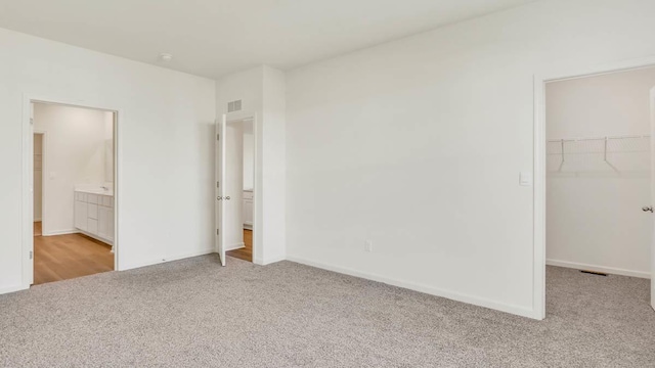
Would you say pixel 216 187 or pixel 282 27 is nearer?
pixel 282 27

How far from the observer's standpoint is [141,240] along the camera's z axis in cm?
462

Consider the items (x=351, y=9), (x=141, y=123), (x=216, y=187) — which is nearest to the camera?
(x=351, y=9)

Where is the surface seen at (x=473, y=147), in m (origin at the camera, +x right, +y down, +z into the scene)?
(1.36, -0.34, 3.27)

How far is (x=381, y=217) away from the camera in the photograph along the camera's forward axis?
393cm

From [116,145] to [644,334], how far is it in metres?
5.53

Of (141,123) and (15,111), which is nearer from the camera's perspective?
(15,111)

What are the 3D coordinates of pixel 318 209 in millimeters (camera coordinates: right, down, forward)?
(-113, 325, 4539)

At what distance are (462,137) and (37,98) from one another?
442 centimetres

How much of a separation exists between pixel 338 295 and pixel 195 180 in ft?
9.61

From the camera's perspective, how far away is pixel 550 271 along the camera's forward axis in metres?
4.33

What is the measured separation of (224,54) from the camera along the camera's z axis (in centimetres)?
426

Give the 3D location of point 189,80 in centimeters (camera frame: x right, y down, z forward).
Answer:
(-199, -150, 507)

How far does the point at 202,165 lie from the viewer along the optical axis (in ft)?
17.3

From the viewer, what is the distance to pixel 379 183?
3936 mm

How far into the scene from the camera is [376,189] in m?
3.97

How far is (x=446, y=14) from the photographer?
3.18m

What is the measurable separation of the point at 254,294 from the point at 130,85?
3121 millimetres

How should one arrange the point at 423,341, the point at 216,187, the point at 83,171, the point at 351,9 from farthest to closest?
the point at 83,171
the point at 216,187
the point at 351,9
the point at 423,341

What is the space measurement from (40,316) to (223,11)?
10.0 feet

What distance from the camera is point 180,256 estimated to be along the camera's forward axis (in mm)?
5016

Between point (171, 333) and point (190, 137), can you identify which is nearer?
point (171, 333)

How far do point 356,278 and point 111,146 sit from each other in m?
6.16
